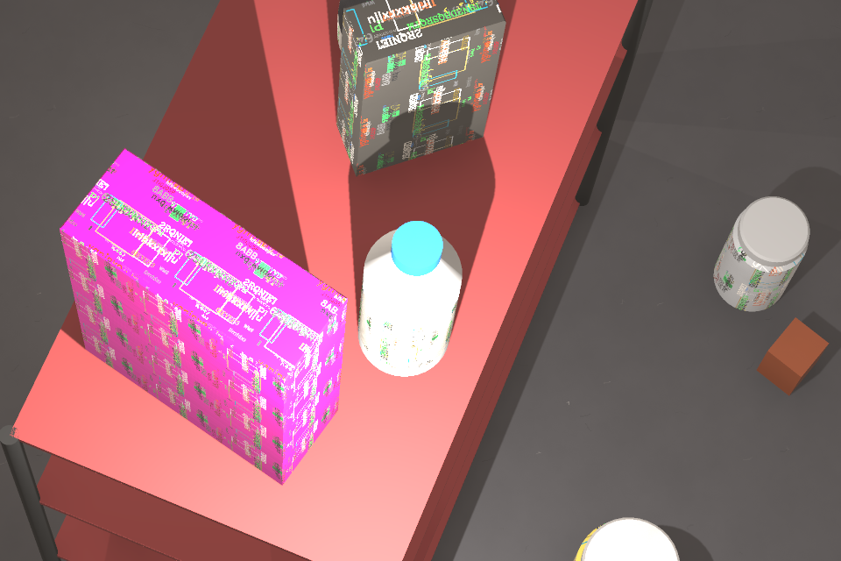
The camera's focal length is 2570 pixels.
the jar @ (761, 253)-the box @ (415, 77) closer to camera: The box.
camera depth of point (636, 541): 197 centimetres.
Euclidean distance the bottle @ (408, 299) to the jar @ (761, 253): 60 centimetres.
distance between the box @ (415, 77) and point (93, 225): 24 centimetres.
